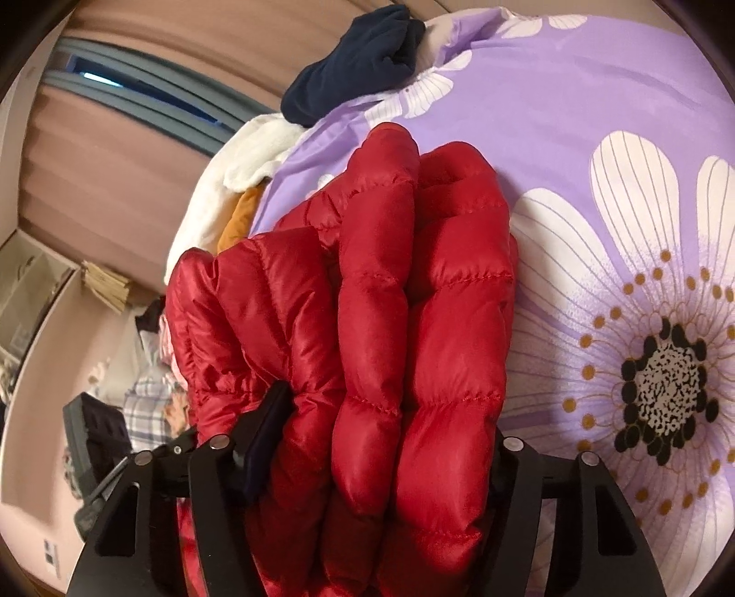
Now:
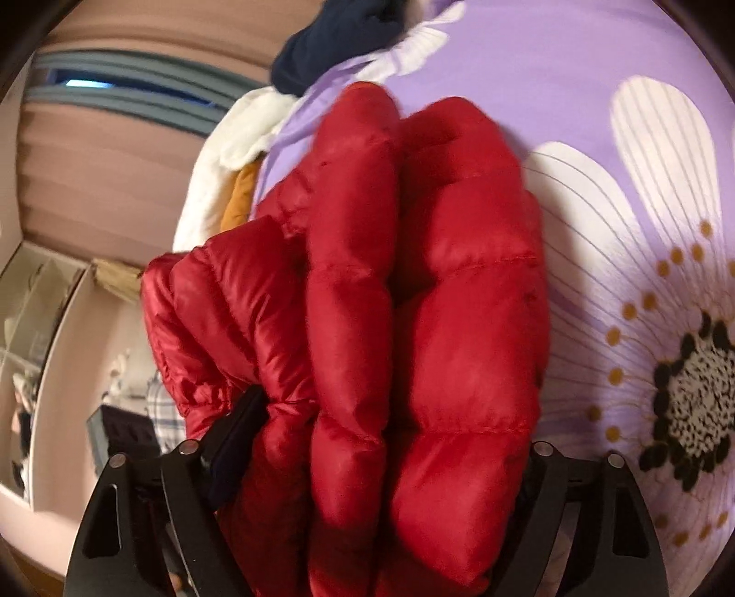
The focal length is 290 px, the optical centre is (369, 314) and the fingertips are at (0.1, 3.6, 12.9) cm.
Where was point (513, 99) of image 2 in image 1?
[509, 149]
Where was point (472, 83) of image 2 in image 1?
[474, 130]
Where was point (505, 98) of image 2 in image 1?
[501, 146]
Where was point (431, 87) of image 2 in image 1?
[437, 132]
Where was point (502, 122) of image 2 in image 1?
[499, 169]
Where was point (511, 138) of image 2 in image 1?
[505, 184]
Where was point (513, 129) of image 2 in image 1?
[507, 175]
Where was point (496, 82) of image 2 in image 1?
[495, 132]
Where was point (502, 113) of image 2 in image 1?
[499, 159]
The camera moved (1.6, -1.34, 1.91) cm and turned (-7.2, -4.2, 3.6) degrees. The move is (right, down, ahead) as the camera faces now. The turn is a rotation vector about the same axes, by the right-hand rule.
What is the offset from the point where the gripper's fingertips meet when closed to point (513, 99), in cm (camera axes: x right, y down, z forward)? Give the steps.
In image 1: (509, 149)
Lens distortion: too large to triangulate
Estimated depth: about 11.7 cm
Right of the camera: about 8.4 cm
Down from the camera: about -12.5 cm
From the fingertips = (right, down, depth) - fingertips = (8.4, -12.5, 11.7) - (0.1, 3.6, 12.9) = (8.3, -16.1, -1.2) cm
Would the fingertips close on that exact spot? no
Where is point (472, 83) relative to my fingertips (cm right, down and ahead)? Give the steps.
In image 1: (474, 130)
Lens distortion: too large to triangulate
Estimated depth: about 15.0 cm
Right of the camera: about 7.6 cm
Down from the camera: about -17.0 cm
From the fingertips = (right, down, depth) - fingertips = (7.6, -17.0, 15.0) - (0.1, 3.6, 12.9) = (7.5, -20.6, 2.1) cm
Would the fingertips close on that exact spot? no
